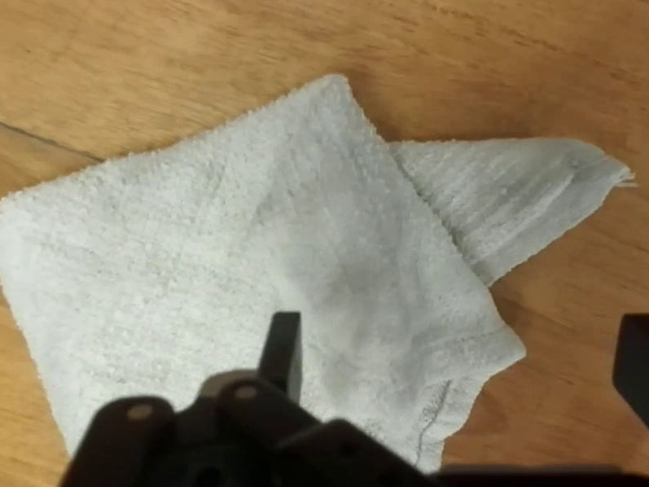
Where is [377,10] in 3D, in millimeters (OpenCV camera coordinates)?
(19, -84, 217)

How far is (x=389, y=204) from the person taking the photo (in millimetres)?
208

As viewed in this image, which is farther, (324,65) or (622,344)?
(324,65)

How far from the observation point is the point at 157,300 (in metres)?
0.231

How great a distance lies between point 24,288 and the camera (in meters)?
0.228

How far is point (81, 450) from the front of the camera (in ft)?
0.321

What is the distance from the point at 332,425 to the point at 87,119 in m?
0.182

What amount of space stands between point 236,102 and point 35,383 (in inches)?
6.01

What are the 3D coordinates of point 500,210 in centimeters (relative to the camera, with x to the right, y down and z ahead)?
(6.3, -1.2, 21.0)

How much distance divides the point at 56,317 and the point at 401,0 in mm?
172

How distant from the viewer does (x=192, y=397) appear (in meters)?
0.242

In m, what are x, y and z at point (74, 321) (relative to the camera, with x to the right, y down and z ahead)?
(-0.093, 0.029, 0.226)

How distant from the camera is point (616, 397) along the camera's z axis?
9.87 inches

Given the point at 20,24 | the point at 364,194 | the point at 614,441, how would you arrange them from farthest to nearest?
the point at 614,441 > the point at 20,24 > the point at 364,194

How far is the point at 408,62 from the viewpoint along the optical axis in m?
0.221

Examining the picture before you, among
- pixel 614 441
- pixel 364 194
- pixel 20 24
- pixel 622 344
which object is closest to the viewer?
pixel 622 344

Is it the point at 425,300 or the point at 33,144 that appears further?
the point at 33,144

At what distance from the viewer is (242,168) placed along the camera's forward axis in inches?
8.61

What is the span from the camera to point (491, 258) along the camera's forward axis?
8.73 inches

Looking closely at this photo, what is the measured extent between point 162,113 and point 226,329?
8.7cm

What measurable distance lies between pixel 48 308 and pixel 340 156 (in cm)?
12.3

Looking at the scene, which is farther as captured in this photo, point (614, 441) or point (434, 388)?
point (614, 441)

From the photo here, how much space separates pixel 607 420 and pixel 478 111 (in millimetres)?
146
